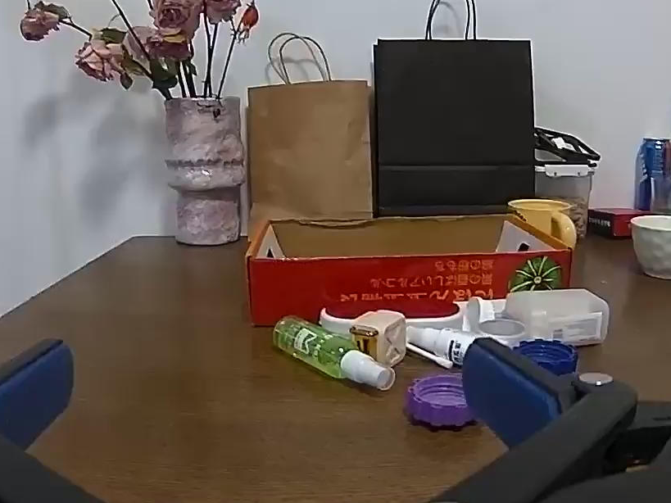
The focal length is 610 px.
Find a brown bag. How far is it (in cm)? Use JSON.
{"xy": [311, 158], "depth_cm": 100.1}
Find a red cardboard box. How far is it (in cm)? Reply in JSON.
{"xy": [302, 265], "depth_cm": 58.2}
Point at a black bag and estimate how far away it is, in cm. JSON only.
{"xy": [452, 102], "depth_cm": 92.0}
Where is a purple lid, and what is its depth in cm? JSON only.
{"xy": [434, 402], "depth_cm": 37.5}
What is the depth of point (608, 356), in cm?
46.1
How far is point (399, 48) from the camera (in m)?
0.929
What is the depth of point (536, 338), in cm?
46.8
